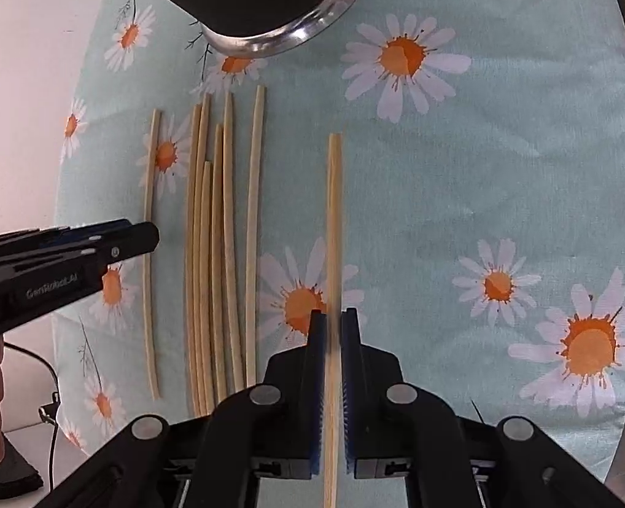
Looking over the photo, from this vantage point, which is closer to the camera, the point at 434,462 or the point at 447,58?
the point at 434,462

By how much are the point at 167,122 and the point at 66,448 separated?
4.144 feet

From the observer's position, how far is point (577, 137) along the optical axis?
12.9cm

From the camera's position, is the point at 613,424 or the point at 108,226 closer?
the point at 613,424

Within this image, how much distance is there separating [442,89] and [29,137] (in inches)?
58.31

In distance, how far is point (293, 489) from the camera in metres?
0.189

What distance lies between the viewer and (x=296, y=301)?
186 millimetres

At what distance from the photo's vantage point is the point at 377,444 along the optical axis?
0.071m

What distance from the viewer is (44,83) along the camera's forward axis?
105.6 centimetres

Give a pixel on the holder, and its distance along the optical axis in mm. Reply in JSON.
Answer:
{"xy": [285, 30], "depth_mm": 180}

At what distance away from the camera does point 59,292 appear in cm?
12.4

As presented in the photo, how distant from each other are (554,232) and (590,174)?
3.2cm

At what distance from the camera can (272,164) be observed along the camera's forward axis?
191 mm

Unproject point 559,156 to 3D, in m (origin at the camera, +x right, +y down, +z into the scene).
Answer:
(0.106, -0.041, 0.133)

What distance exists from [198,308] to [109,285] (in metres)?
0.094

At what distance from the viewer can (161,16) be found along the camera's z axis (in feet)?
0.767

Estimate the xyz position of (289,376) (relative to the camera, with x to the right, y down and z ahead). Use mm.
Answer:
(-6, 31, 91)

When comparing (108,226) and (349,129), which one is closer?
(349,129)

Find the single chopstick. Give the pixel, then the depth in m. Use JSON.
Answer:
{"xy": [148, 299], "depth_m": 0.229}
